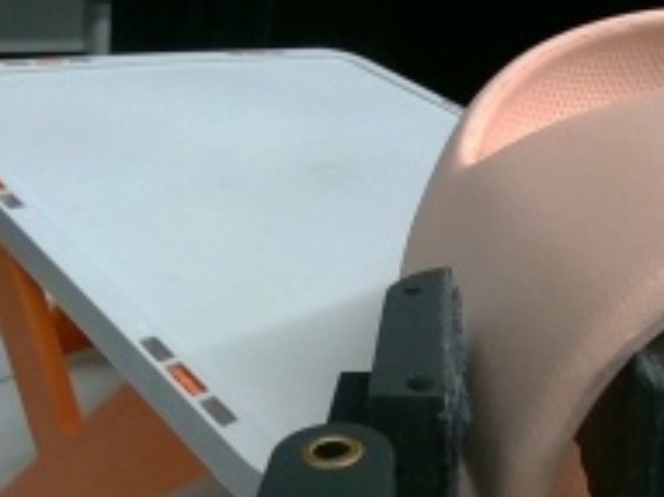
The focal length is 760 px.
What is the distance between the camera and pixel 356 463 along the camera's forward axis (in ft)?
0.224

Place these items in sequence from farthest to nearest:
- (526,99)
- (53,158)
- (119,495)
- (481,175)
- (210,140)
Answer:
(210,140) > (53,158) > (119,495) > (526,99) > (481,175)

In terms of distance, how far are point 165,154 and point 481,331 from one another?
0.730 ft

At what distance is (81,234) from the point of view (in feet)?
0.780

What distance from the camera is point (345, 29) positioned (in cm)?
170.7

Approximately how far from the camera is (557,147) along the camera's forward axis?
108 millimetres

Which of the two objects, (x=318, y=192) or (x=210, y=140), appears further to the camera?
(x=210, y=140)

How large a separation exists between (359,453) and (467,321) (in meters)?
0.034

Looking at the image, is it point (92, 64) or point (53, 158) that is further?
point (92, 64)

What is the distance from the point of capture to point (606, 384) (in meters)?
0.076

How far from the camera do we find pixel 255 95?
1.209 feet

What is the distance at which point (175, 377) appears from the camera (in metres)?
0.188

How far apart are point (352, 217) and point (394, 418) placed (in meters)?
0.206

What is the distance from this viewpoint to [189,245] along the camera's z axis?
0.244 meters

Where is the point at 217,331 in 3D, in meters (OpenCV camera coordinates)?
(-0.030, 0.022, 0.207)

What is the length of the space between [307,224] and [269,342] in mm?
71

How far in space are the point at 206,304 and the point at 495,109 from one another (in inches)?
3.96

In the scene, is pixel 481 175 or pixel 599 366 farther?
pixel 481 175

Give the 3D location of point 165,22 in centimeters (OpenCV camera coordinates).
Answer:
(-51.2, -71.2, 253.0)

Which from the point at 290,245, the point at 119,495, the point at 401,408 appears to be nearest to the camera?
the point at 401,408

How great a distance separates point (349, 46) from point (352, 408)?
170.1cm

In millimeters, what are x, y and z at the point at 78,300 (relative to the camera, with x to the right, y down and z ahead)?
(-66, 14, 213)

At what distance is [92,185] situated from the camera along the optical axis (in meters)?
0.265
